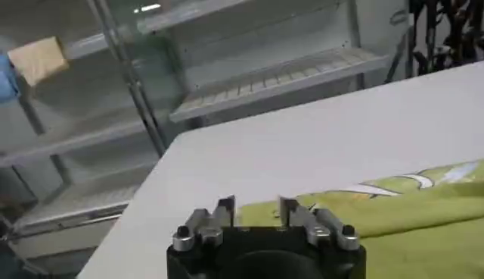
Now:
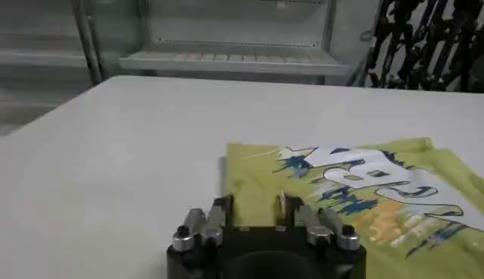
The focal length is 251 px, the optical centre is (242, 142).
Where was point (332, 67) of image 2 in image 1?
[368, 63]
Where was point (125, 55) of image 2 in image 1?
[173, 110]
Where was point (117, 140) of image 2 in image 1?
[205, 195]
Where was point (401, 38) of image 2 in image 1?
[439, 8]
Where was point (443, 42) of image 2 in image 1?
out of view
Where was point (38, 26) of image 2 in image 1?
[99, 106]
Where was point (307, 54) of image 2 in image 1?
[340, 57]
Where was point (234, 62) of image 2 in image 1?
[270, 88]
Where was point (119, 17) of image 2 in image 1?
[161, 79]
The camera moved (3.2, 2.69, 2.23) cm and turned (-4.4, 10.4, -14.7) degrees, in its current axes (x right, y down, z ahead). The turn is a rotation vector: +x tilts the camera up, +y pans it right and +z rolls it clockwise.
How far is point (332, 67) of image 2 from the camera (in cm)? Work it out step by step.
Match in image 1: (368, 63)
Lens distortion: small
Corrected for the turn = (368, 63) rotated by (4.4, -10.4, 14.7) degrees = (335, 76)
Disparity in y = 76 − 67 = 9 px, too small to triangulate
Depth by eye ≈ 95.3 cm
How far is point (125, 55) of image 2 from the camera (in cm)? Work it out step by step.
Match in image 1: (173, 110)
Lens distortion: small
Corrected for the turn = (173, 110) rotated by (4.4, -10.4, 14.7) degrees = (134, 63)
Disparity in x = 134 − 125 = 9 px, too small to triangulate
Depth by eye ≈ 103.5 cm
